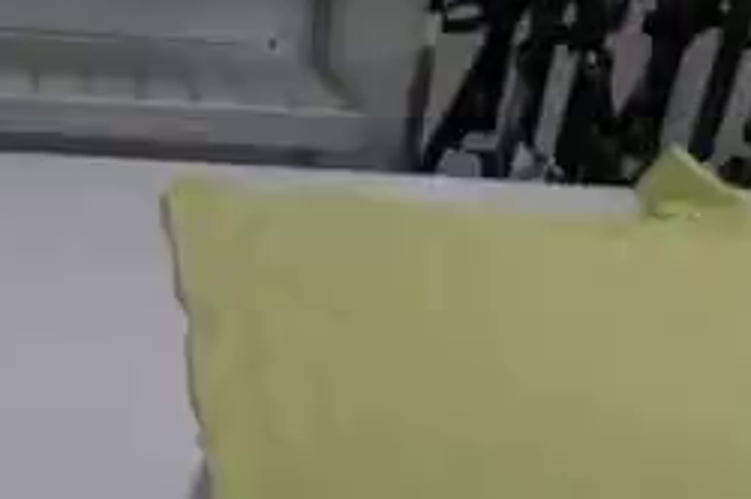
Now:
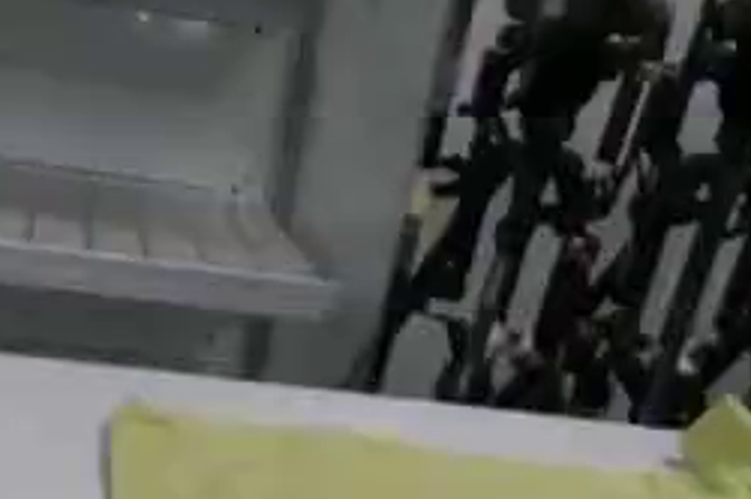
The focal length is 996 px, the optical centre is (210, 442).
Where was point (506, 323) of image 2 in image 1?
[533, 147]
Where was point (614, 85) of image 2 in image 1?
out of view
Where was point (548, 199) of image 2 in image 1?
[567, 22]
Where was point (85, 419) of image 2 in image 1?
[149, 193]
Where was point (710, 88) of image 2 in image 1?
out of view
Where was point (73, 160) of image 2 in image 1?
[122, 29]
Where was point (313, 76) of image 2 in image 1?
out of view
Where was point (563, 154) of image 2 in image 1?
out of view
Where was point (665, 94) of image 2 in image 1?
out of view
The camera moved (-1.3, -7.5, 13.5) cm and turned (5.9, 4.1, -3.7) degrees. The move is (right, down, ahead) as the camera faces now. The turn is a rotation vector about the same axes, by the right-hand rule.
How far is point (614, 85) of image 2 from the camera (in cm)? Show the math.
Same point in image 1: out of view, so can't triangulate
Depth by eye ≈ 100.9 cm
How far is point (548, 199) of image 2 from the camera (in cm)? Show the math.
Same point in image 1: (567, 22)
Lens distortion: small
Corrected for the turn = (567, 22) rotated by (-5.9, -4.1, 3.7) degrees = (499, 166)
Shift in x = 499 - 548 = -49 px
Pixels from centre = 499 - 210 = 289 px
Depth = (focal length * move right - pixels from centre * move ahead) / shift = (996 * (-1.3) - 289 * 13.5) / (-49) = (-1294.8 - 3901.5) / (-49) = -5196.3 / (-49) = 106.0 cm
